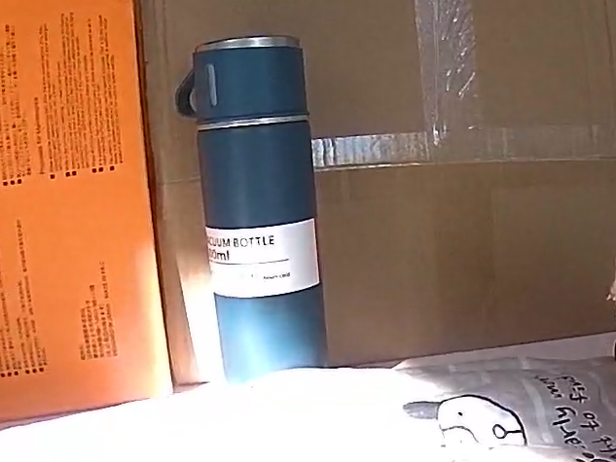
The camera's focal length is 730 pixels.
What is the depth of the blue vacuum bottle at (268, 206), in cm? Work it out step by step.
True size ~ 6.0 cm
Endpoints: (205, 213), (314, 202)
Size in the image = sqrt((314 - 205)**2 + (213 - 202)**2) = 110 px
Depth = focal length * true size / size in the image = 730 * 6.0 / 110 = 39.8 cm
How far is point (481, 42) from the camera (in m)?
0.460
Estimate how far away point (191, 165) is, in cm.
43.0
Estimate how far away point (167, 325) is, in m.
0.457
